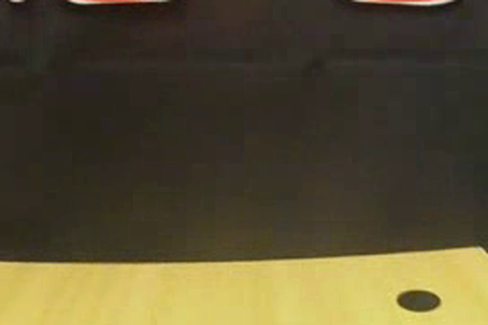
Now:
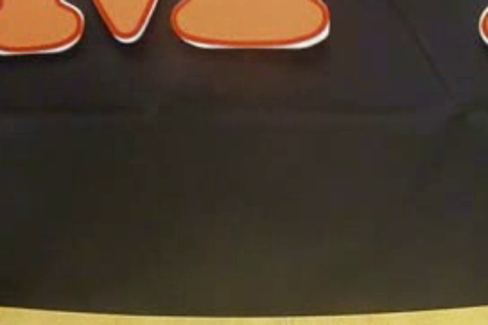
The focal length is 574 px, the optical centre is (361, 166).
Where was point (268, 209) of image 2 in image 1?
[143, 153]
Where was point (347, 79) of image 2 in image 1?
[209, 30]
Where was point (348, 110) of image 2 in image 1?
[210, 58]
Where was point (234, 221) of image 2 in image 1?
[113, 166]
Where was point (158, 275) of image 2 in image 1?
[51, 220]
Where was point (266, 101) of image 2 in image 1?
[136, 52]
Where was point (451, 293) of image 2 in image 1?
[325, 238]
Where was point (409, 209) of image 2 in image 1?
[275, 152]
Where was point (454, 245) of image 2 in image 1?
[323, 189]
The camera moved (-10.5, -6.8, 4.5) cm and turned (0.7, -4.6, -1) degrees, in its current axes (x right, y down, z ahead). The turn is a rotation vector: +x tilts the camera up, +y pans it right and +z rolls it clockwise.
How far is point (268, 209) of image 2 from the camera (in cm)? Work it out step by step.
Match in image 1: (143, 153)
Lens distortion: too large to triangulate
Depth by eye ≈ 63.6 cm
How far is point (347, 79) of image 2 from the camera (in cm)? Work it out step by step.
Match in image 1: (209, 30)
Lens distortion: too large to triangulate
Depth by eye ≈ 58.7 cm
